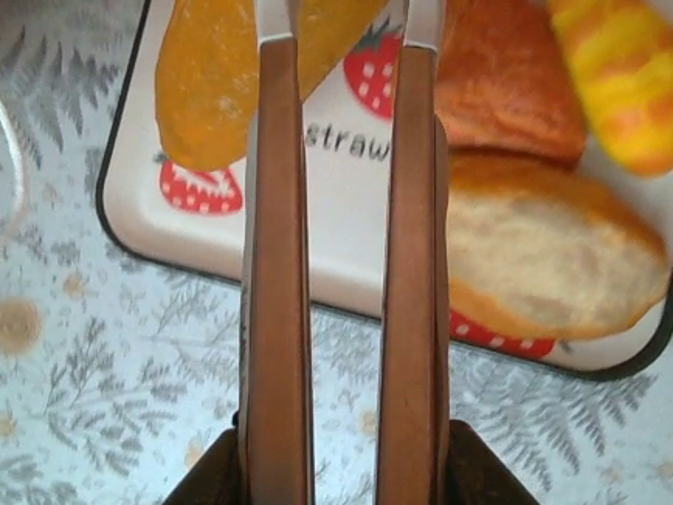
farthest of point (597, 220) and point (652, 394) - point (652, 394)
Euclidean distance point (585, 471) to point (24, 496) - 36.3 centimetres
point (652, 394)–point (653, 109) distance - 16.0 centimetres
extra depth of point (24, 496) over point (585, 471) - 5.3 centimetres
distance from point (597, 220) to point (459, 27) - 13.0 centimetres
